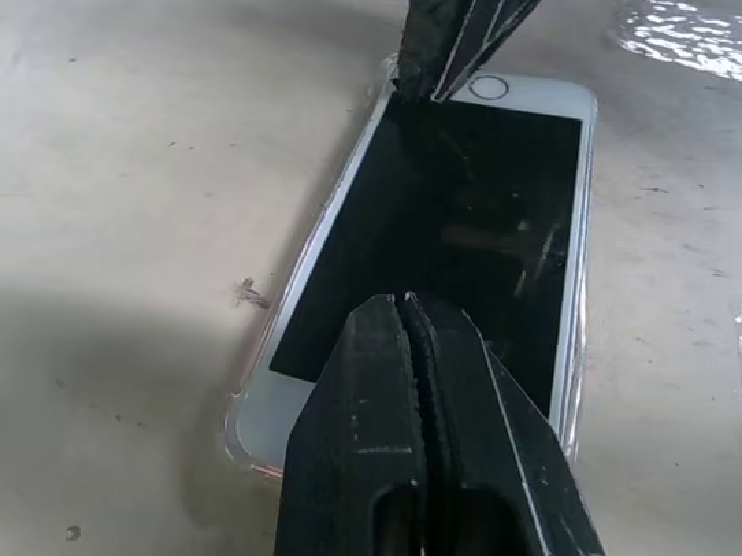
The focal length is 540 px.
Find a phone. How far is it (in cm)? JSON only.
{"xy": [457, 200], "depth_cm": 13.1}
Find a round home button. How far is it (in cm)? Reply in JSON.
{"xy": [489, 88], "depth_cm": 15.2}
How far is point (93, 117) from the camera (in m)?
0.131
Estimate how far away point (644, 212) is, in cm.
13.5
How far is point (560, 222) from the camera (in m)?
0.130
